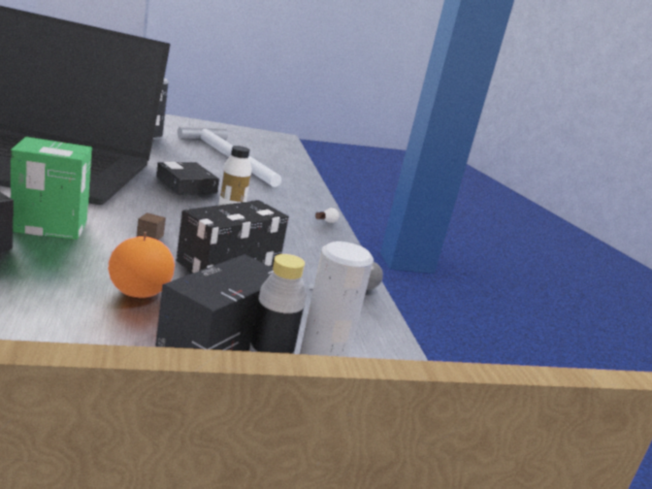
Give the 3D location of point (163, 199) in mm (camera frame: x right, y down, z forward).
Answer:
(-262, -73, 1029)

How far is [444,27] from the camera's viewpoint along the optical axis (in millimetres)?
2389

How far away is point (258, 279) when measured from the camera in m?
0.670

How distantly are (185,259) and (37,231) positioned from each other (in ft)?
0.631

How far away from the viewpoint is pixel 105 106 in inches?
45.41

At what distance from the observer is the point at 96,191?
0.970 metres

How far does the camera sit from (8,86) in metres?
1.145

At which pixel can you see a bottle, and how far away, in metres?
(236,176), 1.025 metres

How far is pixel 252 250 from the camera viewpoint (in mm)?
838

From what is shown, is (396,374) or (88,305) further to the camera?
(88,305)

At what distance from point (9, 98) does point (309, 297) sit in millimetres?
715

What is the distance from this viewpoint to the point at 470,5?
90.09 inches

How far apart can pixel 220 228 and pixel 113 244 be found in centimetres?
16.5

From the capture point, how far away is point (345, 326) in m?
0.636

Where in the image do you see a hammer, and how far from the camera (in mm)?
(225, 149), 1310 mm

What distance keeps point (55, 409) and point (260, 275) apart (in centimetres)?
38.2

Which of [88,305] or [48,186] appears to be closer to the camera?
[88,305]

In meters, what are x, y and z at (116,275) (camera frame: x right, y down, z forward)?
(-0.229, 0.034, 0.701)

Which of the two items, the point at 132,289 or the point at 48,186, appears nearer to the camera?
the point at 132,289

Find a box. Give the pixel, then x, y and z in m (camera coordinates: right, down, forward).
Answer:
[230, 234], at (-0.120, -0.013, 0.795)
